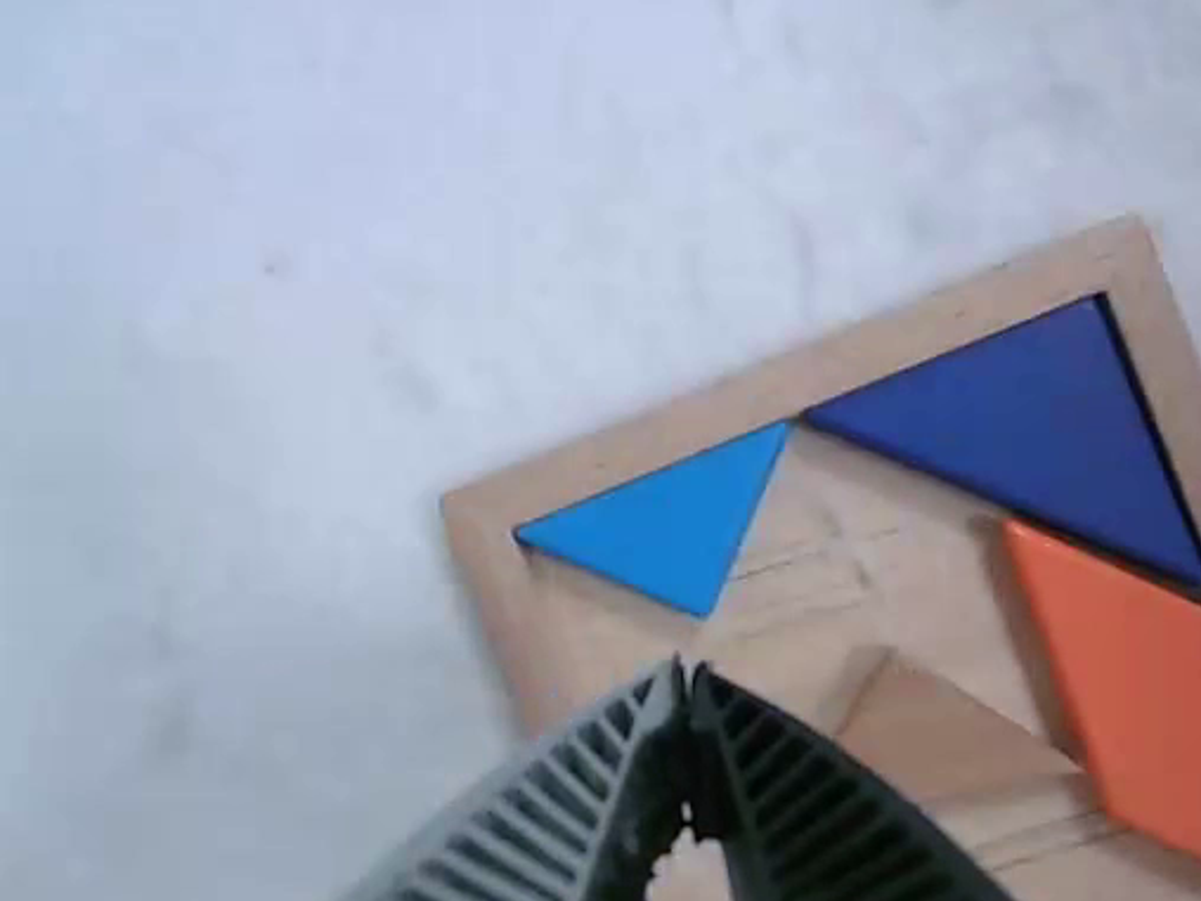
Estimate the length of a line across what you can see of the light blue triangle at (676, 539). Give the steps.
Actual size ≈ 2.3 cm
Endpoints: (650, 475), (706, 613)
Size in pixels = √((706 - 650)² + (613 - 475)²) = 149 px
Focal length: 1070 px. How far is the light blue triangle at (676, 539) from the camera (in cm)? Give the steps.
Depth = focal length × actual size / size in pixels = 1070 × 2.3 / 149 = 16.5 cm
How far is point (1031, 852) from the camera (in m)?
0.17
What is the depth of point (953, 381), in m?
0.16
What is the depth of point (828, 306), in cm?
17.3
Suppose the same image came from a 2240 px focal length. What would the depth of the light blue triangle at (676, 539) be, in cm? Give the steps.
Depth = focal length × actual size / size in pixels = 2240 × 2.3 / 149 = 34.6 cm
